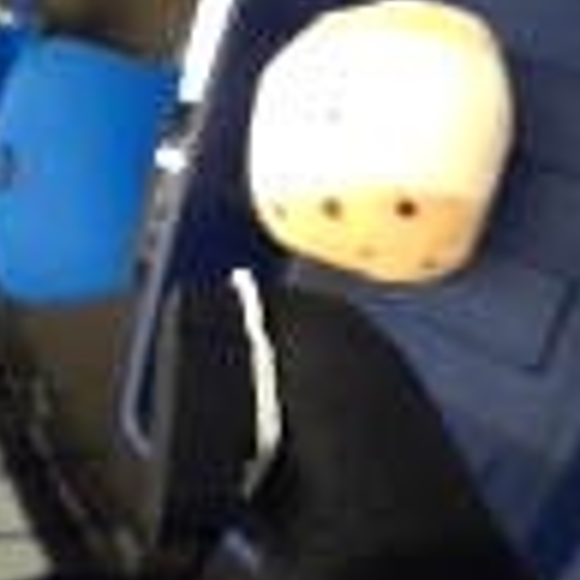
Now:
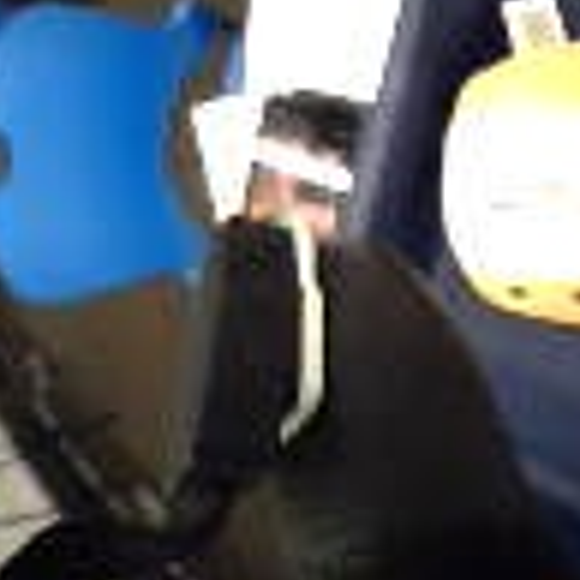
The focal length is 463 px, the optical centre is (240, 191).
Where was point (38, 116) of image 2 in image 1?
[48, 139]
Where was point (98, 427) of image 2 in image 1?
[85, 461]
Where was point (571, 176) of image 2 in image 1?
[326, 120]
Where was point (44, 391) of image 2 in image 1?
[43, 419]
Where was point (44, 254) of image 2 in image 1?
[31, 257]
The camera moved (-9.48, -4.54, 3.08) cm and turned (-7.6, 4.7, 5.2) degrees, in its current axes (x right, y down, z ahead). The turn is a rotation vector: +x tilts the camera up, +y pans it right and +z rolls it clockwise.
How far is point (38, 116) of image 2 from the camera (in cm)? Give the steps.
In image 1: (48, 139)
Lens distortion: too large to triangulate
Estimated depth ~ 64.7 cm
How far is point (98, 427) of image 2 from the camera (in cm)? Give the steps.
In image 1: (85, 461)
Lens distortion: too large to triangulate
Estimated depth ~ 199.9 cm
